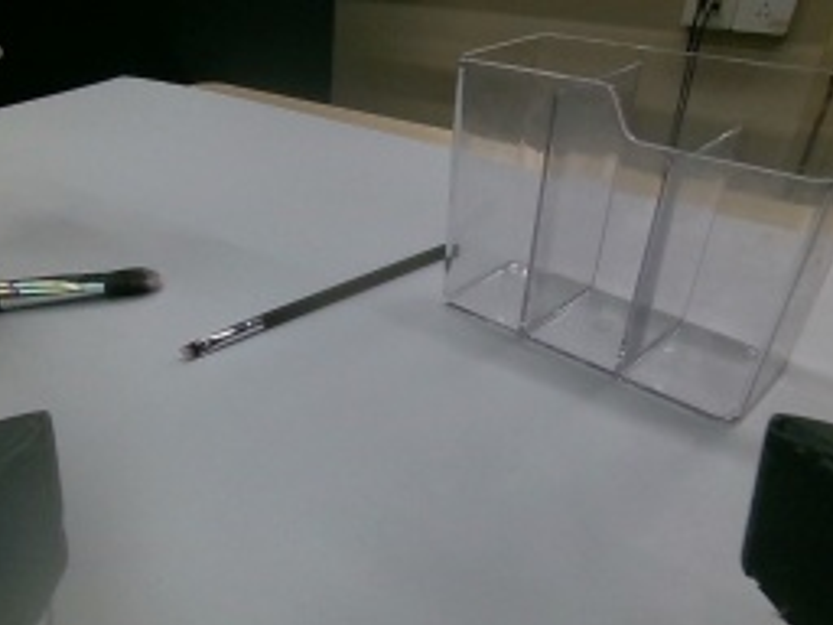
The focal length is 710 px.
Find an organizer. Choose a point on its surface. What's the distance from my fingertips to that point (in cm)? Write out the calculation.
Where the fingertips would meet: pixel (392, 430), depth ≈ 11.2 cm
Organizer: pixel (662, 170), depth ≈ 21.4 cm
Ahead = object depth - fingertip depth = 21.4 - 11.2 = 10.2 cm
Right of the fingertips ≈ 9.0 cm
Down from the fingertips ≈ -7.3 cm
Straight-line distance = sqrt(ahead^2 + right^2 + down^2) = sqrt(10.2^2 + 9.0^2 + (-7.3)^2) = 15.4 cm
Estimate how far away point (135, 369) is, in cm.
27.6
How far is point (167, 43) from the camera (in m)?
1.089
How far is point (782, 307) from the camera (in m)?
0.211
